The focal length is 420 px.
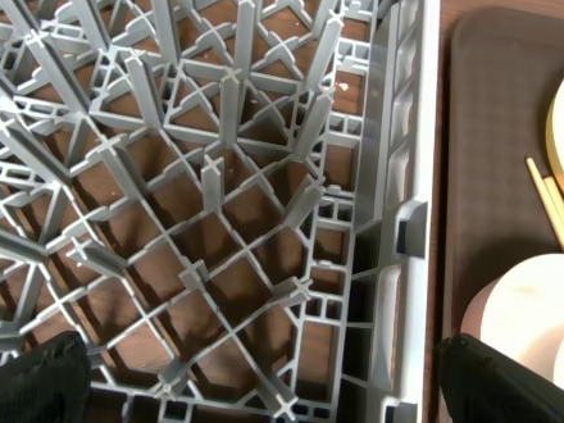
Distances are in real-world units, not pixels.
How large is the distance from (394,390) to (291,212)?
11.3 cm

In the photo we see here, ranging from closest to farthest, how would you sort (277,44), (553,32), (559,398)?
(559,398) → (277,44) → (553,32)

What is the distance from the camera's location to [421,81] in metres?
0.236

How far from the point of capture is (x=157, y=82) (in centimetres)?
31.3

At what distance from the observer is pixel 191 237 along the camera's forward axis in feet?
0.949

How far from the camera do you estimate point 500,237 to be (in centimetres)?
32.3

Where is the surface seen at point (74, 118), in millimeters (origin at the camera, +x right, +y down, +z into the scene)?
(-149, -67, 290)

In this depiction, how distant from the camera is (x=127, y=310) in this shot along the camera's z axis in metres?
0.274

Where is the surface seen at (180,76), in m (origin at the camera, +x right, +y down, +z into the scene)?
(-0.077, -0.102, 0.309)

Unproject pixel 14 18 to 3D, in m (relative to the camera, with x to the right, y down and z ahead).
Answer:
(-0.190, -0.137, 0.283)

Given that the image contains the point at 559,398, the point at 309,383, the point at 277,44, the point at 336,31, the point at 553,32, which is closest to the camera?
the point at 559,398

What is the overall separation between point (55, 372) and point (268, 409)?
201 millimetres

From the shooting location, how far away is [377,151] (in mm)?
278

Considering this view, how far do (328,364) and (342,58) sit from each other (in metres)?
0.234

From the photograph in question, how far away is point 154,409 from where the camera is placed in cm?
26.0

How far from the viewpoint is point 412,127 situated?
23.5cm

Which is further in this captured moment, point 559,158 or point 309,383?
point 559,158

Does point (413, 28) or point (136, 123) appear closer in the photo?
point (413, 28)

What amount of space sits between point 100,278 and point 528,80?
1.253 ft

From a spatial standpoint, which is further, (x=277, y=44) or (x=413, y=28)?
(x=277, y=44)

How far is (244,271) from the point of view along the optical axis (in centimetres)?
28.9

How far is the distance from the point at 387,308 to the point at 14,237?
0.209 meters

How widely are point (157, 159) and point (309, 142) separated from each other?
11.2 cm
